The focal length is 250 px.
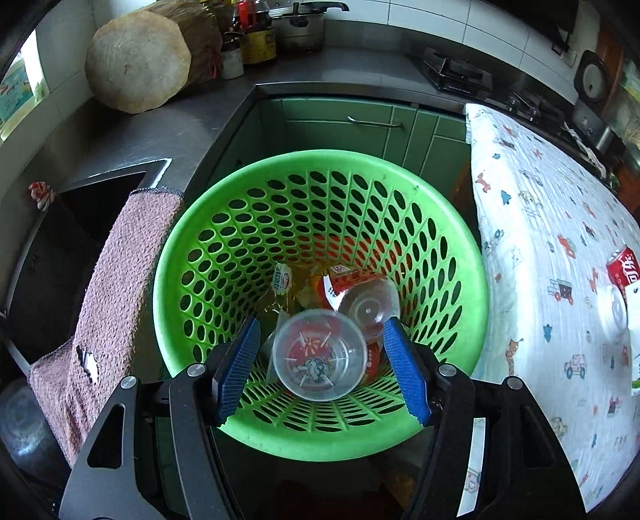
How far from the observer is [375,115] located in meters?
0.506

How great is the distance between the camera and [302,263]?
35.2 cm

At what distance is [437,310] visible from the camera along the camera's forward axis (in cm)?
21.4

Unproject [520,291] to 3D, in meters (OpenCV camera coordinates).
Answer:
(0.199, 0.034, 0.188)

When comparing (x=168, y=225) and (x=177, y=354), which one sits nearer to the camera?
(x=177, y=354)

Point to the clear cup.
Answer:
(320, 356)

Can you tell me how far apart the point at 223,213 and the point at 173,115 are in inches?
14.34

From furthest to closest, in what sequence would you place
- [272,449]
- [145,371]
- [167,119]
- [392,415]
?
[167,119]
[145,371]
[392,415]
[272,449]

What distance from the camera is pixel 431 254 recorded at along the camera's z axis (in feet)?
0.762

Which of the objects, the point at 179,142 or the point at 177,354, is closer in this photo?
the point at 177,354

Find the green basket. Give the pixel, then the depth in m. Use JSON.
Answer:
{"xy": [472, 256], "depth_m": 0.179}

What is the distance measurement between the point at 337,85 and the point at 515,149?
1.275 feet

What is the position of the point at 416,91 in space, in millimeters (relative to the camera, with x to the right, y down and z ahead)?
(218, -388, 447)

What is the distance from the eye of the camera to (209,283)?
229 mm

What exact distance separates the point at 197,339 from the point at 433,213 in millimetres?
239

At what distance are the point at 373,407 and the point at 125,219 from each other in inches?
12.87

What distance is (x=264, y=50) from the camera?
48.0 cm

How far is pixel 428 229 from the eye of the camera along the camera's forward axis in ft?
0.751

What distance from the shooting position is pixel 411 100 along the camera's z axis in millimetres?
463
